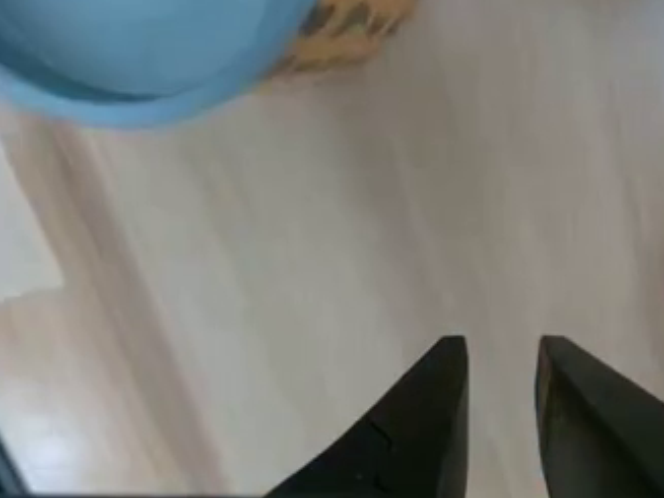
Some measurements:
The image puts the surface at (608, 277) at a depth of 6.2 inches.
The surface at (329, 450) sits 2.7 inches from the camera.
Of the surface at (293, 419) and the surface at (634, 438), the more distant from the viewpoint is the surface at (293, 419).
